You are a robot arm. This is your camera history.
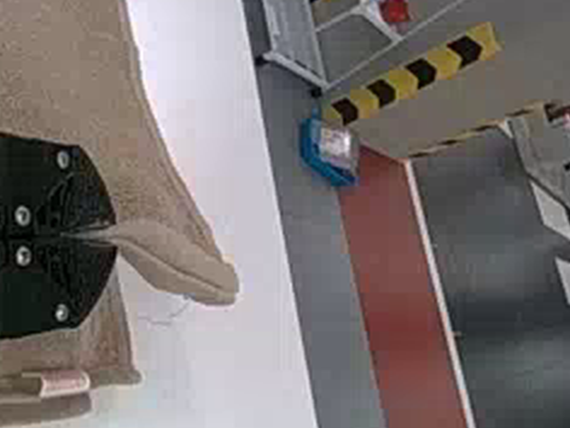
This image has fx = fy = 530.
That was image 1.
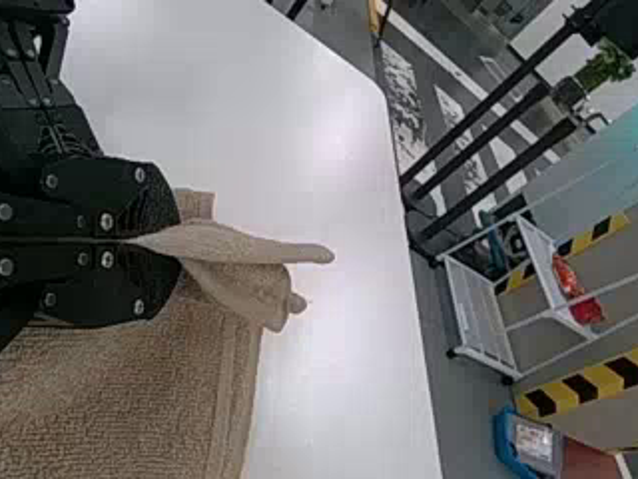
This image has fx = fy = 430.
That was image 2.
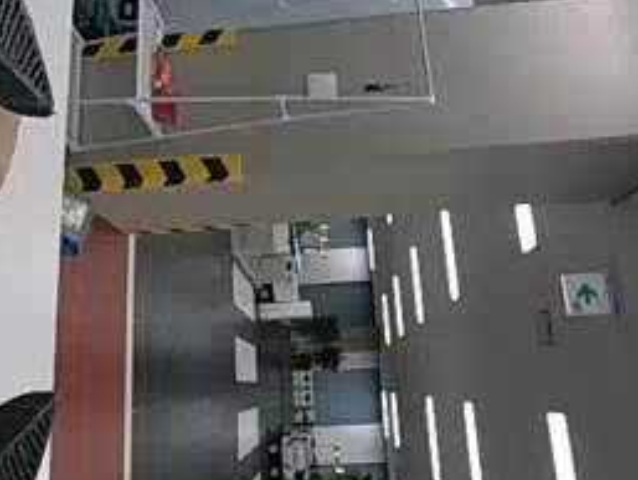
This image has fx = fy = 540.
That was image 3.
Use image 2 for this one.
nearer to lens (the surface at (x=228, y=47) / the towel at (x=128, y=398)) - The towel at (x=128, y=398).
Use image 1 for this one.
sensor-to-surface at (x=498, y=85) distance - 2.33m.
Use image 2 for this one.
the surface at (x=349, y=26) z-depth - 3.59m.
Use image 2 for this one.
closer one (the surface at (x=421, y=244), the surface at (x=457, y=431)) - The surface at (x=457, y=431).
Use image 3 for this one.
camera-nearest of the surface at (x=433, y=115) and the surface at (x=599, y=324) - The surface at (x=433, y=115).
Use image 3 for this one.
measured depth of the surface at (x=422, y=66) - 2.37m.
